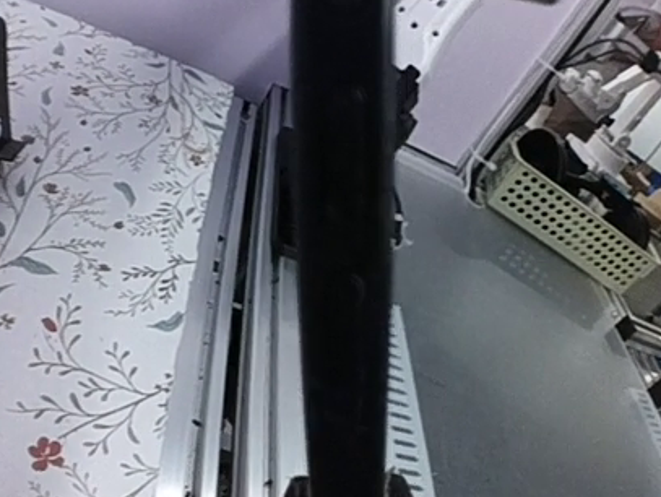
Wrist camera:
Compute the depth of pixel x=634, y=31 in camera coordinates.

60.9cm

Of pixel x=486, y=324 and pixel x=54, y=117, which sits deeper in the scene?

Pixel x=486, y=324

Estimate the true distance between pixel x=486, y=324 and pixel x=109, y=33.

50.7cm

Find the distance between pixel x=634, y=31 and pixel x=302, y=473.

65.7cm

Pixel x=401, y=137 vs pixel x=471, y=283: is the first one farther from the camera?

No

